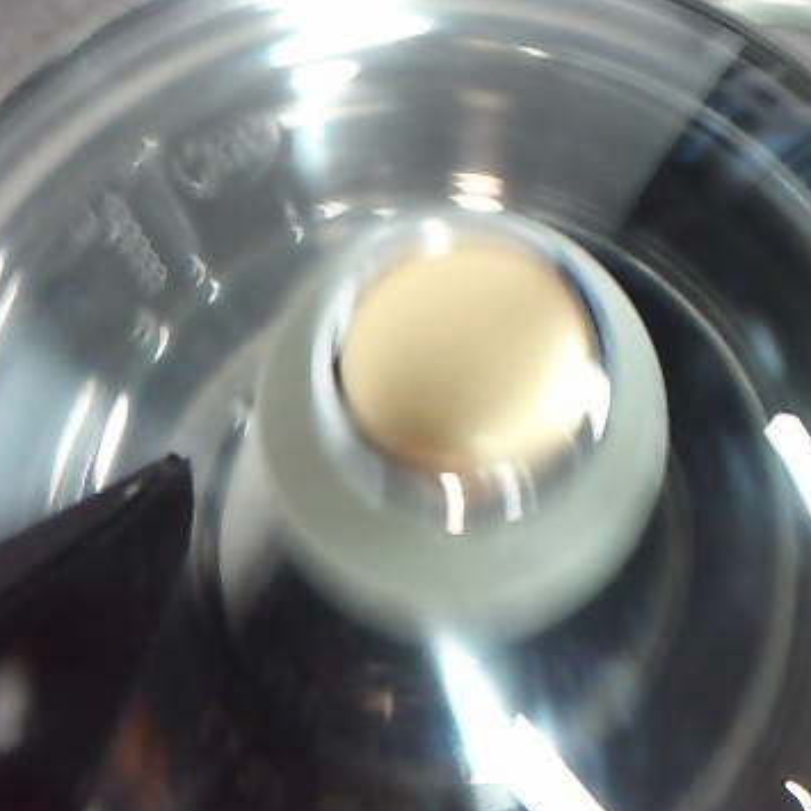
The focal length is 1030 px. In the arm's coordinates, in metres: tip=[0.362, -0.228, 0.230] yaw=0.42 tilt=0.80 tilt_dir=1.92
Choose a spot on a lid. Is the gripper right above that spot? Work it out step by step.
Lid: at (414, 387)
Going straight down, the gripper lands at: (523, 546)
Error right in the picture ≈ -0.018 m
Error up in the picture ≈ 0.020 m
Picture right, in the arm's axes = (cos(yaw), sin(yaw)) = (cos(0.42), sin(0.42)) = (0.913, 0.408)
Picture up, in the arm's axes = (-sin(yaw), cos(yaw)) = (-0.408, 0.913)
Move = error right * picture right + error up * picture up = -0.018 * (0.913, 0.408) + 0.020 * (-0.408, 0.913) = (-0.025, 0.011) m
New position = tip + move = (0.362, -0.228) + (-0.025, 0.011) = (0.337, -0.217) m
Distance to move = sqrt((-0.025)^2 + 0.011^2) = 0.027 m
Lined up (within 0.02 m)? 0.027 >= 0.02, so no
